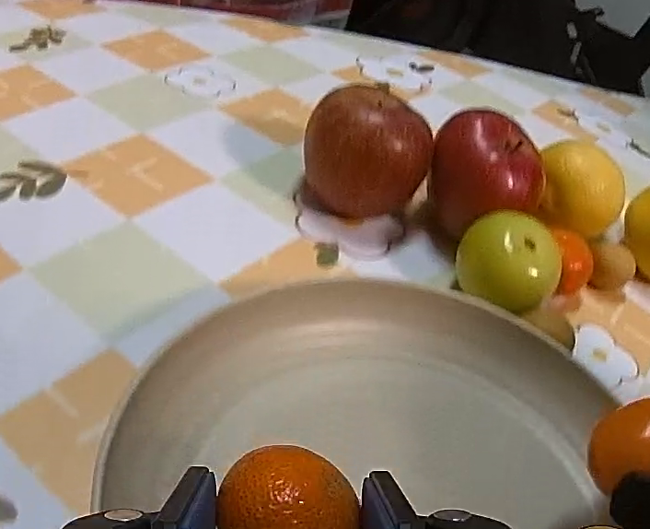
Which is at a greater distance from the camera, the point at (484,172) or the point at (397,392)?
the point at (484,172)
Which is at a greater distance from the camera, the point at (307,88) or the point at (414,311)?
the point at (307,88)
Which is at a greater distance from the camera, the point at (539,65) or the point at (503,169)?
the point at (539,65)
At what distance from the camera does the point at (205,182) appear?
about 0.328 meters
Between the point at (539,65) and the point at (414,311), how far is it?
about 1.173 meters
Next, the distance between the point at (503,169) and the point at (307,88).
about 0.172 meters
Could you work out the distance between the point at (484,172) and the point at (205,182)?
about 0.131 meters
